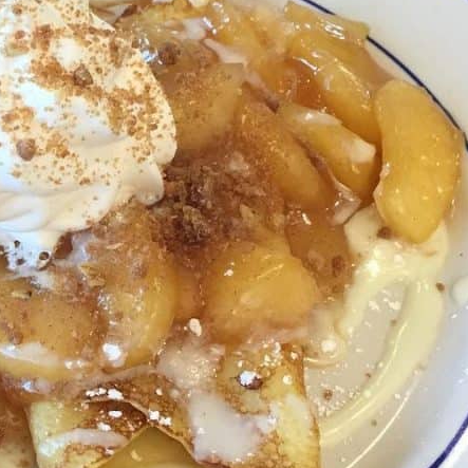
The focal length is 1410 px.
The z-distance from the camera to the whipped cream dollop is 34.3 centimetres.
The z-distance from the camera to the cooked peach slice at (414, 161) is 37.5 centimetres.
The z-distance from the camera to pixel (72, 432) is 33.9 centimetres.
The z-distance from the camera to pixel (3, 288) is 34.9 centimetres.
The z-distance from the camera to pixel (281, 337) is 35.7 centimetres.
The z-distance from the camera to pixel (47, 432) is 34.1 centimetres.
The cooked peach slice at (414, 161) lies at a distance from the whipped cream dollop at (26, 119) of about 10.8 centimetres.
